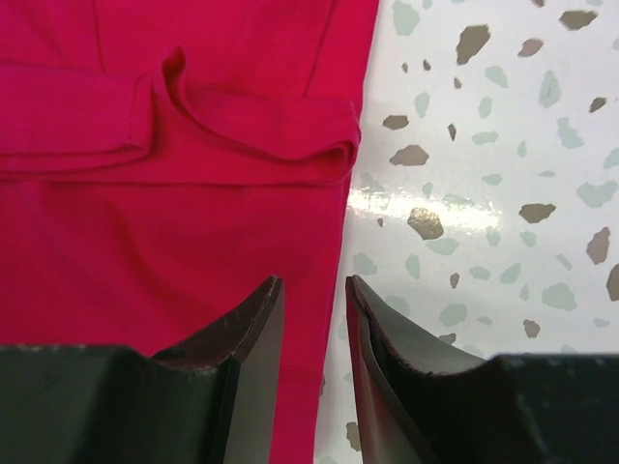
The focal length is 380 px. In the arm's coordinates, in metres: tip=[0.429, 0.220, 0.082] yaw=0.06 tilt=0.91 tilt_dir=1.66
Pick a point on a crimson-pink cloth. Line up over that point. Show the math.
Crimson-pink cloth: pixel (179, 135)
Spot straight below the gripper: (318, 274)
Gap right in the image: about -0.071 m
Gap up in the image: about 0.071 m
Image right, in the arm's axes = (cos(yaw), sin(yaw)) = (cos(0.06), sin(0.06)) = (0.998, 0.060)
Image up, in the arm's axes = (-sin(yaw), cos(yaw)) = (-0.060, 0.998)
Move = gap right * image right + gap up * image up = -0.071 * (0.998, 0.060) + 0.071 * (-0.060, 0.998) = (-0.075, 0.067) m
Target = tip + move = (0.429, 0.220) + (-0.075, 0.067) = (0.354, 0.287) m
Distance to move = sqrt((-0.075)^2 + 0.067^2) = 0.101 m
Already lined up (within 0.02 m)? 0.101 >= 0.02, so no
